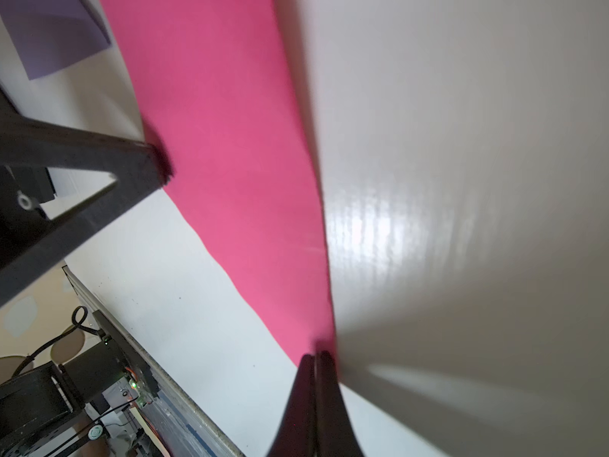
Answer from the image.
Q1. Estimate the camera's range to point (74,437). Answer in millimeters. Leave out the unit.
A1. 385

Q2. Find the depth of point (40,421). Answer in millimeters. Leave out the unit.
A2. 336

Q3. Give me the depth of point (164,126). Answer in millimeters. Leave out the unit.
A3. 94

